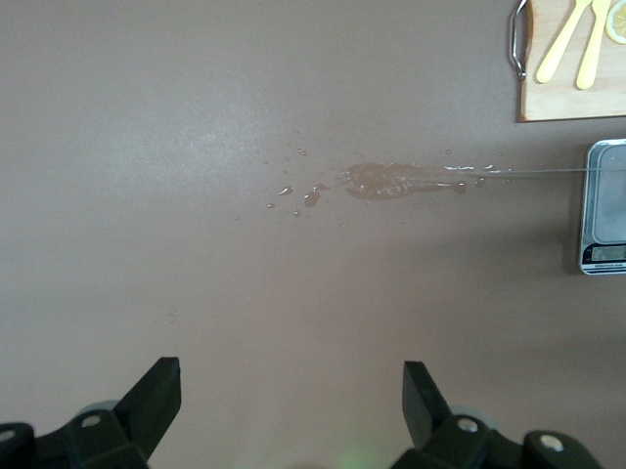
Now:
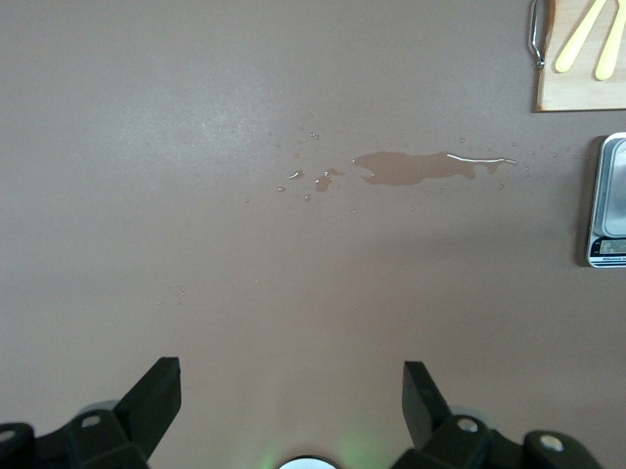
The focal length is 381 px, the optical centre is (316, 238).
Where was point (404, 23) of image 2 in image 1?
[386, 40]
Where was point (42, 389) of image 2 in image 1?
[37, 412]
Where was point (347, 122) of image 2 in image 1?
[334, 138]
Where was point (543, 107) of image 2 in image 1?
[527, 117]
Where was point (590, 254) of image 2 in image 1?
[582, 262]
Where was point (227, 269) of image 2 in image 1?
[219, 286]
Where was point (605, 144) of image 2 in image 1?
[591, 151]
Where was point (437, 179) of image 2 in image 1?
[425, 191]
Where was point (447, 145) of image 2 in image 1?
[434, 157]
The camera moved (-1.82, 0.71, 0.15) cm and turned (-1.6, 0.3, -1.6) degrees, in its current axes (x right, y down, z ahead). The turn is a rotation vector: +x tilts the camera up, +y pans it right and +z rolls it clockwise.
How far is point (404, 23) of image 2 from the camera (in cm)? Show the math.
Same point in image 1: (386, 40)
Lens distortion: small
Corrected for the turn = (386, 40) rotated by (1.6, -0.3, 1.6) degrees = (391, 29)
Disparity in x = 391 - 404 = -13 px
Pixels from centre = 391 - 316 = 75 px
Depth = (focal length · move right - pixels from centre · move ahead) / disparity = (381 · (-1.82) - 75 · 0.15) / (-13) = (-693.42 - 11.25) / (-13) = -704.67 / (-13) = 54.2 cm
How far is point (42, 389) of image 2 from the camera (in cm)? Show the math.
Same point in image 1: (37, 412)
Lens distortion: small
Corrected for the turn = (37, 412) rotated by (1.6, -0.3, 1.6) degrees = (33, 392)
Disparity in x = 33 - 42 = -9 px, too small to triangulate
Estimated depth ≈ 68.8 cm
